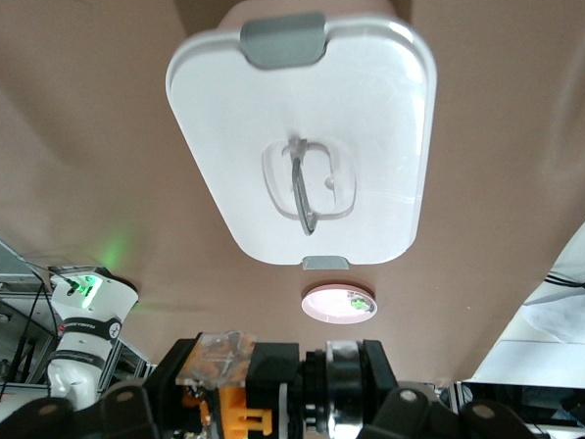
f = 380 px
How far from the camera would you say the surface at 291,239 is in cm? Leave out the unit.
49.5
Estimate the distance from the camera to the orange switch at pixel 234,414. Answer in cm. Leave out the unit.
12.3
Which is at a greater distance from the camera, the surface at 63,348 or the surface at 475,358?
surface at 475,358
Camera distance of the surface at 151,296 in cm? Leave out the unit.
102.1
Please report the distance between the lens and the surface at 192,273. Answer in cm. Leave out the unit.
90.3
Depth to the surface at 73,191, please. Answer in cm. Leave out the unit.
70.4
